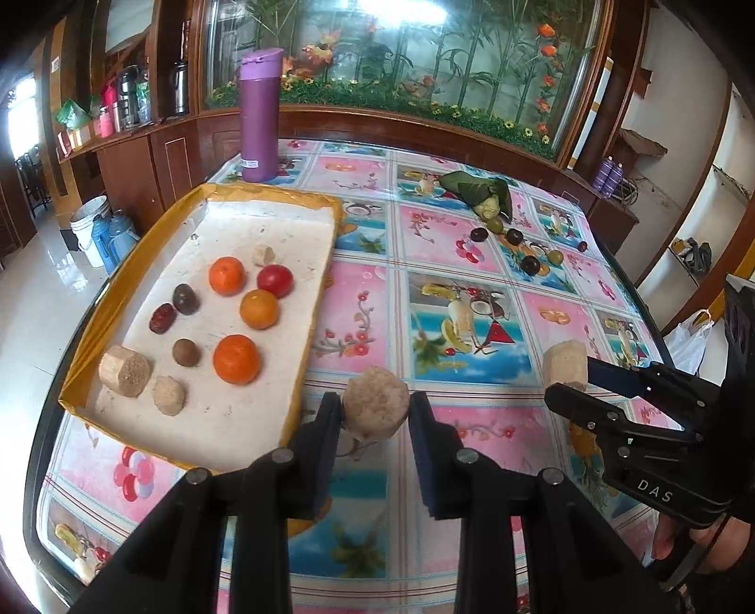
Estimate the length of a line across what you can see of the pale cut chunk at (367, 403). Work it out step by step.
Physical size ≈ 2.8 cm
Edges: (342, 405), (409, 402)
Apparent size = sqrt((409 - 342)^2 + (405 - 402)^2) = 67 px
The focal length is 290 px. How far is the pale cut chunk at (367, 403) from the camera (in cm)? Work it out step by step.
Distance from the camera = focal length * physical size / apparent size = 290 * 2.8 / 67 = 12.1 cm
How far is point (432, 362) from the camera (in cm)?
23.8
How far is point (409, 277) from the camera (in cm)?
29.7
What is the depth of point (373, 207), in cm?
38.3
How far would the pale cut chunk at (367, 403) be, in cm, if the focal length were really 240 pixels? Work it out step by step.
Distance from the camera = focal length * physical size / apparent size = 240 * 2.8 / 67 = 10.0 cm
